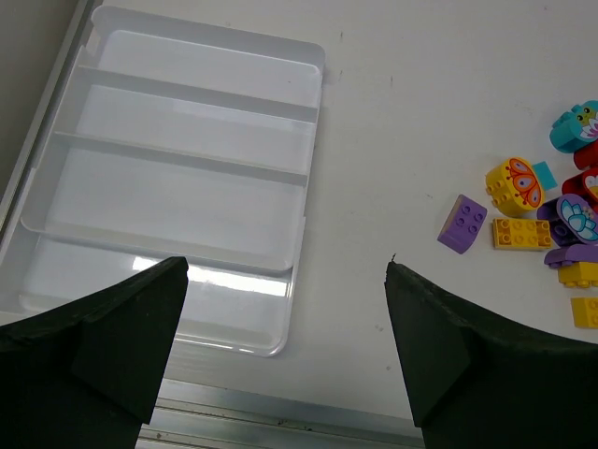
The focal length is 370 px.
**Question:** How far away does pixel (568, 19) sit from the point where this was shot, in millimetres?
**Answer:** Its depth is about 504 mm.

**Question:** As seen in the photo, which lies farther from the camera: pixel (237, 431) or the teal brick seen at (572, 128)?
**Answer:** That would be the teal brick seen at (572, 128).

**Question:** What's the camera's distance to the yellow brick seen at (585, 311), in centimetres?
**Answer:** Around 39.0 cm.

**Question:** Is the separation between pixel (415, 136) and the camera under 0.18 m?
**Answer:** no

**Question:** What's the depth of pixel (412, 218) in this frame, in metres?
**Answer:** It's 0.413 m away.

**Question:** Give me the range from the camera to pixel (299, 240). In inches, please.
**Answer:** It's 15.3 in away.

